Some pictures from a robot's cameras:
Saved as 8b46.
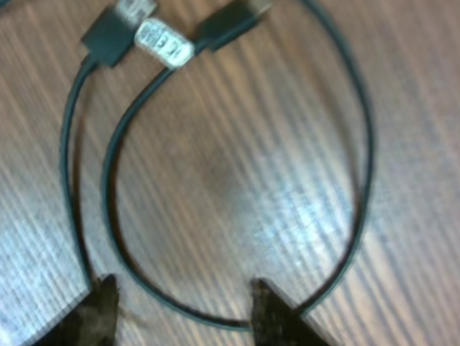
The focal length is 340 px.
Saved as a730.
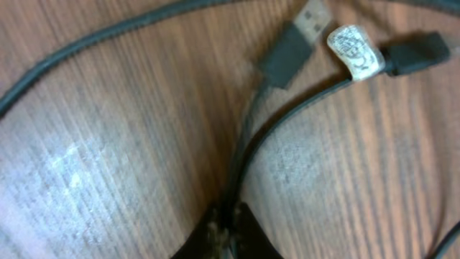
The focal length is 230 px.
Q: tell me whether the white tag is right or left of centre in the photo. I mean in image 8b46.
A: left
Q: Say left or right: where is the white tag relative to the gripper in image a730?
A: right
